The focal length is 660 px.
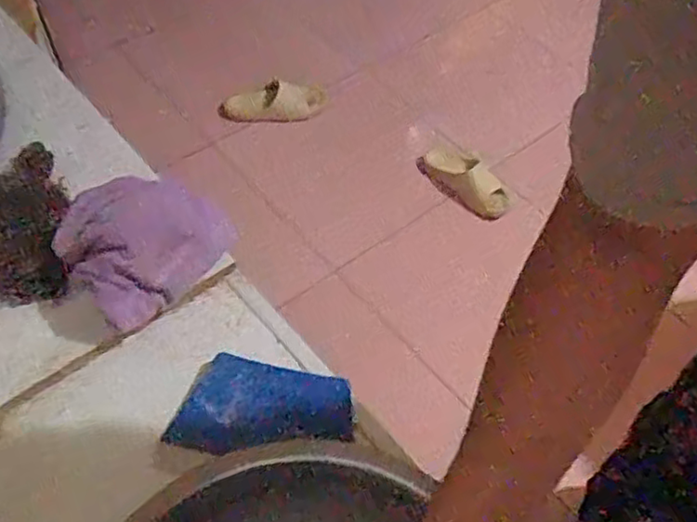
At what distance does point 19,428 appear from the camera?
0.611m

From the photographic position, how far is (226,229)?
685 mm

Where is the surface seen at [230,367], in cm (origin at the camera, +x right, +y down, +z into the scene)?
(-11.3, 10.1, 62.9)

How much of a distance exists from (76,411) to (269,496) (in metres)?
0.241

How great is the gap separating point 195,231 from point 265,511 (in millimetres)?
293

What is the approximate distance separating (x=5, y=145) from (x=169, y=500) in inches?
17.47

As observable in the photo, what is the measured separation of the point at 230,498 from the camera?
0.493 metres

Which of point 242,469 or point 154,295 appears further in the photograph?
point 154,295

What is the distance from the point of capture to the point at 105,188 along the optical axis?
64.6cm

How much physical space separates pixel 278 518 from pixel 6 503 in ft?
0.948

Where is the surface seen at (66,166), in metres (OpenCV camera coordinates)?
(-0.322, -0.108, 0.757)

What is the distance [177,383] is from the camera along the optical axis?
654 mm

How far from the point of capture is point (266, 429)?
619 millimetres

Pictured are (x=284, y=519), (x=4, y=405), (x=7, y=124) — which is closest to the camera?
(x=284, y=519)

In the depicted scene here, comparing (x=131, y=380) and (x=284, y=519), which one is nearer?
(x=284, y=519)

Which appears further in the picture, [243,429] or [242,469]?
[243,429]

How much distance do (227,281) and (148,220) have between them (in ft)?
0.345

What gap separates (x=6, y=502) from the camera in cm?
60.6

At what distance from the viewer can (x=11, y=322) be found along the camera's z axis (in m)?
0.653

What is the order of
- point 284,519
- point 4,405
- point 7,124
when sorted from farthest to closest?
point 7,124
point 4,405
point 284,519

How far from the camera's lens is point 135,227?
63.5 centimetres

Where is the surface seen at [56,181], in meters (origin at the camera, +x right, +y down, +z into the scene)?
(-0.332, -0.090, 0.752)

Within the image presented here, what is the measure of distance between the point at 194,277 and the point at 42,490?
0.243 metres
